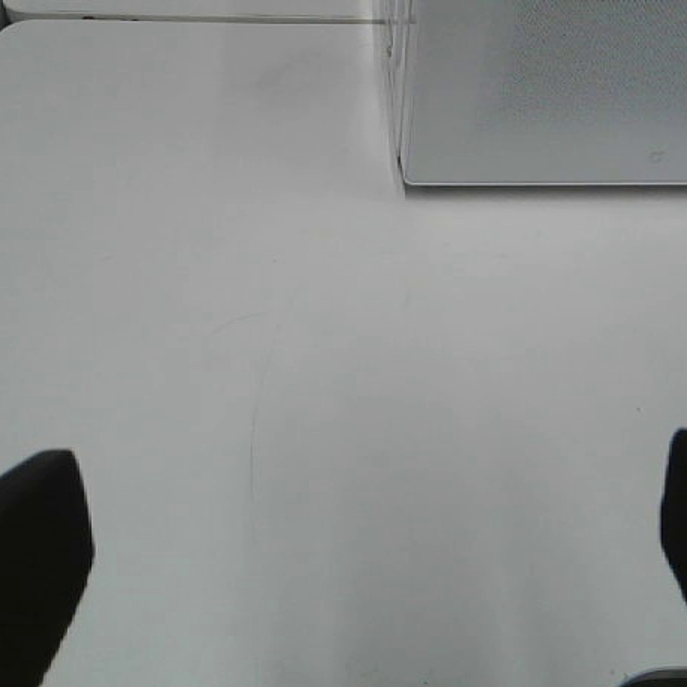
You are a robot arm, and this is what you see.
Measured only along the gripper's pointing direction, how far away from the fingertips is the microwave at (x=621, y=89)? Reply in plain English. I'd say 39.4 cm.
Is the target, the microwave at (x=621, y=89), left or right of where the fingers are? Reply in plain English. It's right for the microwave at (x=621, y=89).
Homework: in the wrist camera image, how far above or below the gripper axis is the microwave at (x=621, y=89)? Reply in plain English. The microwave at (x=621, y=89) is 4.6 cm up.
